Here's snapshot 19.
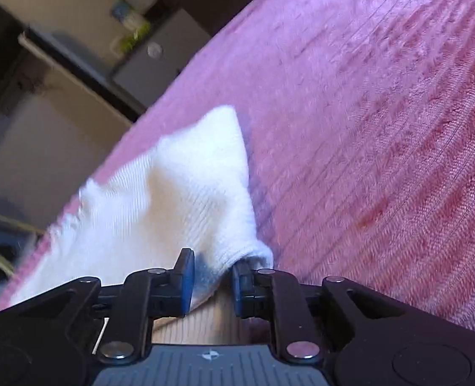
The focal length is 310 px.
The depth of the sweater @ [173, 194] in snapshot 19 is 195 mm.
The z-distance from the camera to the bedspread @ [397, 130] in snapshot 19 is 129 mm.
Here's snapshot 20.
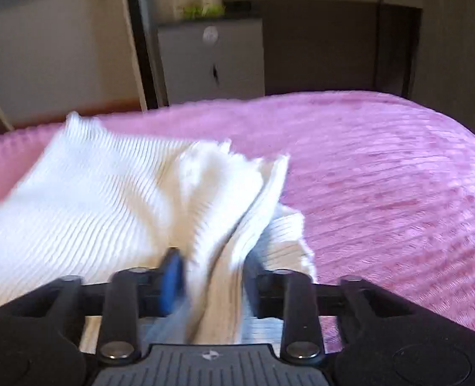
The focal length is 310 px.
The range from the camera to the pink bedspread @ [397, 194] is 234 mm.
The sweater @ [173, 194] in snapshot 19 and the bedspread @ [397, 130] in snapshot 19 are 134 mm apart.
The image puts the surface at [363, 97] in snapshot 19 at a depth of 154 mm.
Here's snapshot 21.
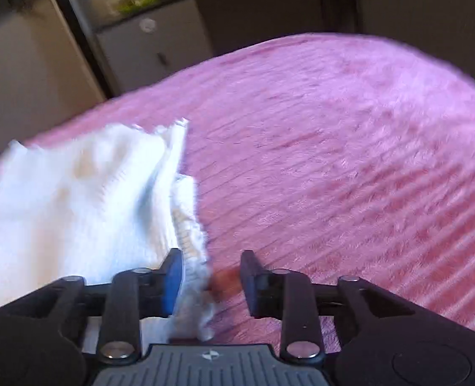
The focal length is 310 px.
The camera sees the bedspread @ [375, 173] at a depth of 178 mm.
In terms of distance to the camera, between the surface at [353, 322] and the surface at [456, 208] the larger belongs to the surface at [456, 208].
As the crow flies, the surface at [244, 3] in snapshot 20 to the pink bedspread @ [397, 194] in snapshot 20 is 1147 mm.
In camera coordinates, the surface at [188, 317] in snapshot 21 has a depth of 129 mm.
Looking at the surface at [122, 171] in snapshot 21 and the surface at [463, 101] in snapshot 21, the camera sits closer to the surface at [122, 171] in snapshot 21.
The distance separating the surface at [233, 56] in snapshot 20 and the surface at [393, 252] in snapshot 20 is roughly 1075 mm.
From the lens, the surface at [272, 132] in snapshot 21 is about 230 mm away.
